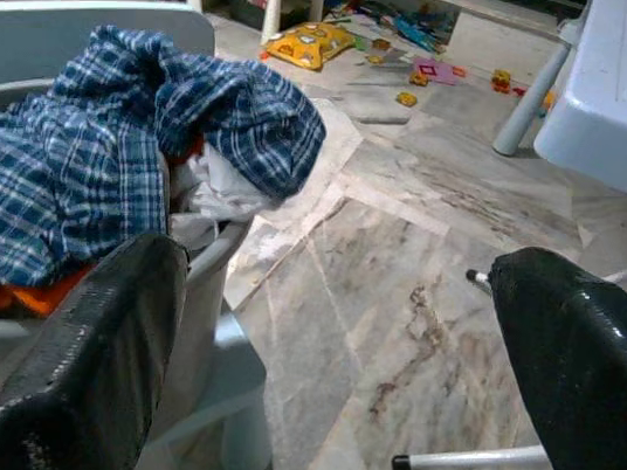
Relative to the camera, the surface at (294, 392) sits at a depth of 95.5 cm.
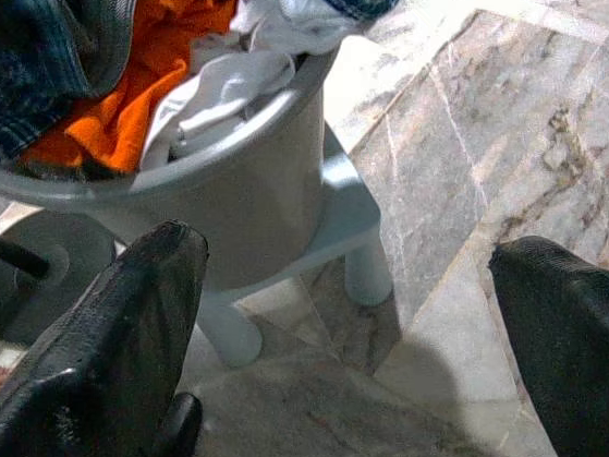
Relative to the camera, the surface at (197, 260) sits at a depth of 9.6 cm.
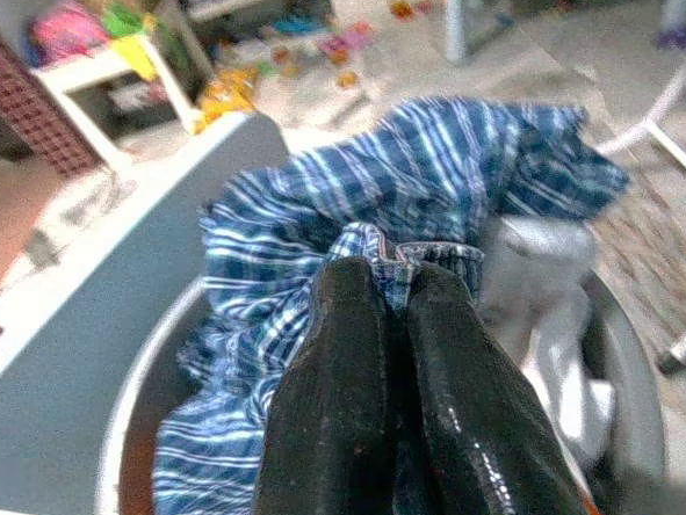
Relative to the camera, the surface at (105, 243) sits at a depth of 36.5 cm.
